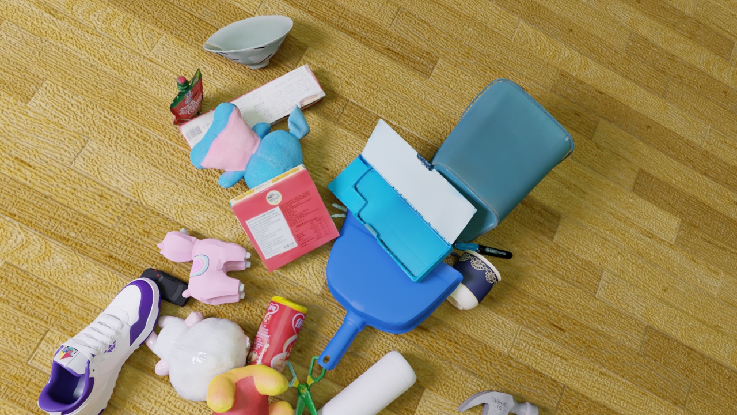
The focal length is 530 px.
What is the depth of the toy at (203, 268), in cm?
90.6
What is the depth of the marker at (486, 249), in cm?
103.9
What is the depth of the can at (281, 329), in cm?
90.7
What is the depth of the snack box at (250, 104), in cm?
100.3
